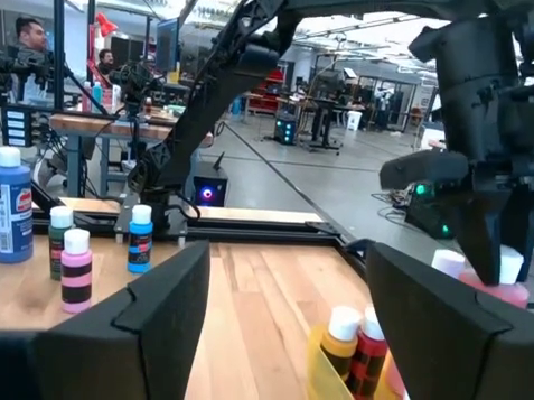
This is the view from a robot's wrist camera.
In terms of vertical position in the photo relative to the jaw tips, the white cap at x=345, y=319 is further down.
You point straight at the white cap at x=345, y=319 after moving 71 millimeters right and 174 millimeters down.
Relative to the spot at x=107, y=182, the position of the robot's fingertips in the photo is lower.
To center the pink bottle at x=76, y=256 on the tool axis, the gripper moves 223 millimeters left and 159 millimeters down.
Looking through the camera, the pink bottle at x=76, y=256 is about 422 millimeters away.
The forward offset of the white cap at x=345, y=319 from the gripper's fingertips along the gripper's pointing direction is 184 millimeters.
